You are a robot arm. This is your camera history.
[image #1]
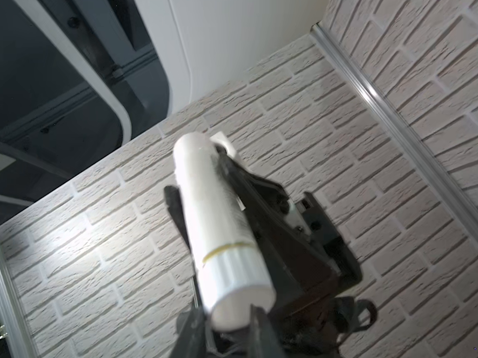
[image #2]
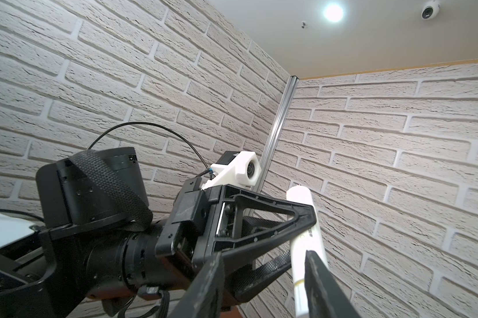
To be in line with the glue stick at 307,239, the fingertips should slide 3 centimeters to the right.
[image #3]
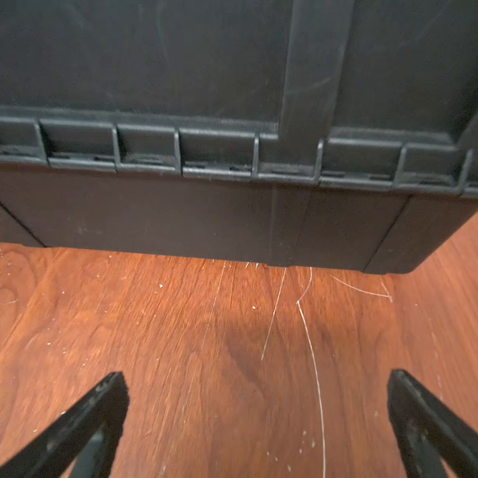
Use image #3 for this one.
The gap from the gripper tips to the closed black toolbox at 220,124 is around 9 centimeters.
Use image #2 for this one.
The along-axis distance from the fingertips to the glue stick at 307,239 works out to 4 centimeters.
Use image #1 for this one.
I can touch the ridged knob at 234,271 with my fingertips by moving 0 centimeters to the right, 2 centimeters up and 0 centimeters forward.
